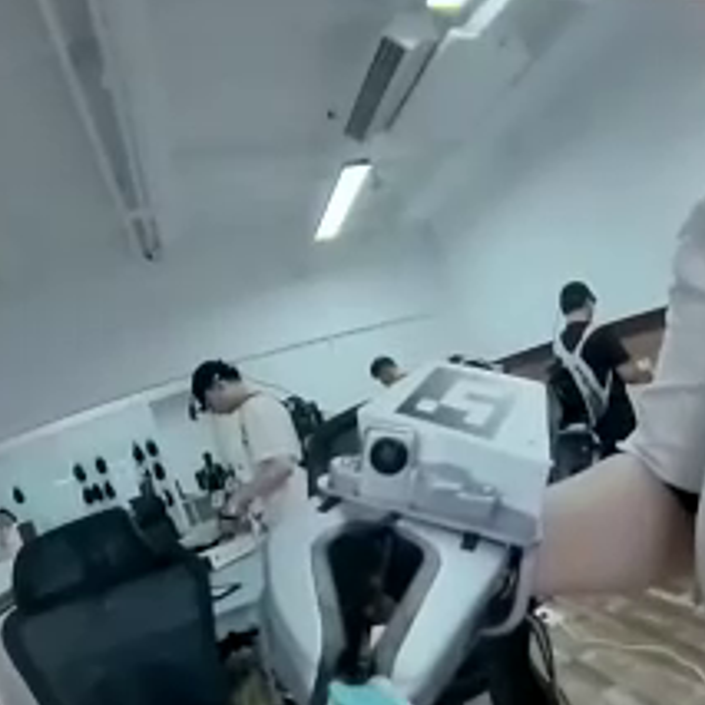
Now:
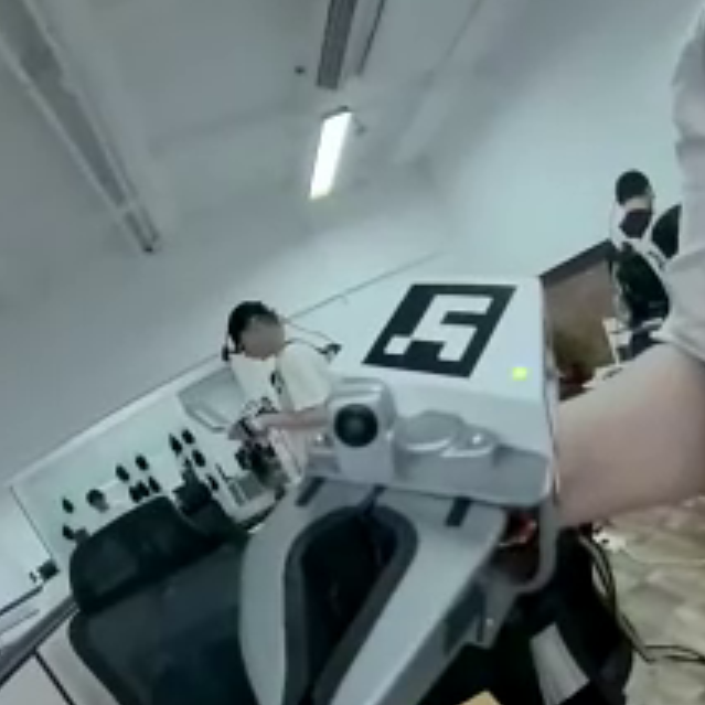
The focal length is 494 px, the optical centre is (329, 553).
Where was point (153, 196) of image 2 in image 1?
[164, 207]
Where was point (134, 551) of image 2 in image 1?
[81, 556]
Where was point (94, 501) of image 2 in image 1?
[47, 496]
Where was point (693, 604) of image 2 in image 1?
[622, 687]
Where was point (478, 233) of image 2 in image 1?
[470, 305]
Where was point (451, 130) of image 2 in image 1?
[461, 200]
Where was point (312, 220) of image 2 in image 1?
[313, 260]
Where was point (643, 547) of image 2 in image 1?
[580, 626]
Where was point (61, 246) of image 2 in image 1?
[64, 237]
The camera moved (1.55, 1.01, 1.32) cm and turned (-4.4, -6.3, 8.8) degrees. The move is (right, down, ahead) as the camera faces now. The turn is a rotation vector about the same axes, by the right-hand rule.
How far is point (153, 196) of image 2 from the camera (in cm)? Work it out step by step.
Same point in image 1: (164, 207)
Lens distortion: too large to triangulate
Estimated depth ≈ 319.7 cm
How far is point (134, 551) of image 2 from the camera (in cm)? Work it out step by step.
Same point in image 1: (81, 556)
Lens distortion: too large to triangulate
Estimated depth ≈ 111.2 cm
